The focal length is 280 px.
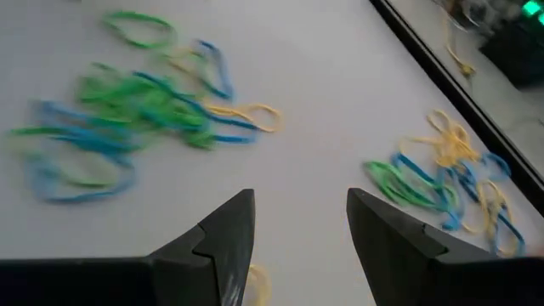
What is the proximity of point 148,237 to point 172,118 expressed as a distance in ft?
0.331

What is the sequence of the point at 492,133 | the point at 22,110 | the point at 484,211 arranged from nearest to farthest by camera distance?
the point at 22,110 < the point at 484,211 < the point at 492,133

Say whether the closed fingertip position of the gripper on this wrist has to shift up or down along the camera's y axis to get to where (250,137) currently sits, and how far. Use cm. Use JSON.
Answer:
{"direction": "up", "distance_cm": 3.5}

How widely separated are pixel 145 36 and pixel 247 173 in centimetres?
18.3

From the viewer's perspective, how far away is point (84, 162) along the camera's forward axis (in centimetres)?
21.4

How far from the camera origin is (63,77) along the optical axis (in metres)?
0.241

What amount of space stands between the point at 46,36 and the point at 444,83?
465 mm

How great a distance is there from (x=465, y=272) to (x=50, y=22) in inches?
14.24

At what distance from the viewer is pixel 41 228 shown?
0.612 feet

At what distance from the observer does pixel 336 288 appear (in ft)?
0.728

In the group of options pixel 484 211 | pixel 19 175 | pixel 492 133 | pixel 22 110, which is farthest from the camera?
pixel 492 133

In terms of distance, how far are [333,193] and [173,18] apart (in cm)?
26.0

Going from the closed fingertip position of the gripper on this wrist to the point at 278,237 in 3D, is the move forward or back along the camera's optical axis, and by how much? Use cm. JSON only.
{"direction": "forward", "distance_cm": 11.9}

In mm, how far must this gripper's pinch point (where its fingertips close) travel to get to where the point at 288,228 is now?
133

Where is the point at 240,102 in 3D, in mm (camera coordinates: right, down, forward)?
(-37, -53, 282)

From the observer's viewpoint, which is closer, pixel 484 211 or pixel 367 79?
pixel 484 211

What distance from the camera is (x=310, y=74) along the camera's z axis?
32.9 centimetres

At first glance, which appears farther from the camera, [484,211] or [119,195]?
[484,211]

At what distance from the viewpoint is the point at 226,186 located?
0.776 ft

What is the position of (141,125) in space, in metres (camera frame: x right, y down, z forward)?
(-0.116, -0.025, 0.235)

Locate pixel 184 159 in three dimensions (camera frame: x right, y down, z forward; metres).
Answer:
(-0.079, 0.004, 0.238)

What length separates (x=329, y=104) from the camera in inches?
12.39

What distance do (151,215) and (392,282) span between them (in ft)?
0.611

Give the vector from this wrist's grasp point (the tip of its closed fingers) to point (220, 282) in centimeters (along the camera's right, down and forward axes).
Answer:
(-2.3, 1.0, -4.8)

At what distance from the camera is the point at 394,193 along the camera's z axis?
27.9 cm

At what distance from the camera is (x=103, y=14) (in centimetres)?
28.4

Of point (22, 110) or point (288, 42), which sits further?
point (288, 42)
